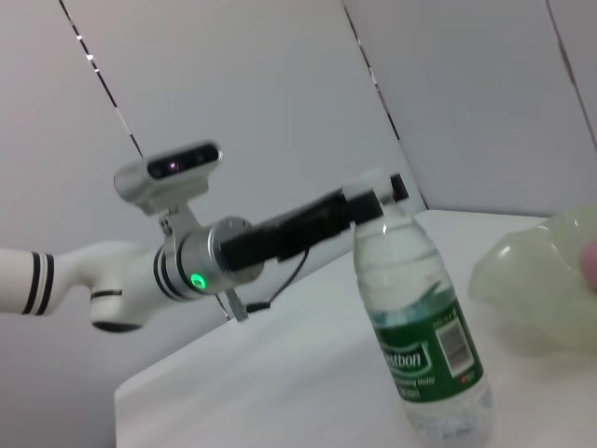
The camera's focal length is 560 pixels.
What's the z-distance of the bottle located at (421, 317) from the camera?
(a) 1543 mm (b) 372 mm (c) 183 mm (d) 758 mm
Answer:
(b)
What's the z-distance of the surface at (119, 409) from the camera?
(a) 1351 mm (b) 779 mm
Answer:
(b)
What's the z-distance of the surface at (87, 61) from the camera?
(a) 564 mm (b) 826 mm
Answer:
(b)
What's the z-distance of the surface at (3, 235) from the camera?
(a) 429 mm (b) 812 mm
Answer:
(b)
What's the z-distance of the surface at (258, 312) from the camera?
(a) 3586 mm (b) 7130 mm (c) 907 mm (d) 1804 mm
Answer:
(c)
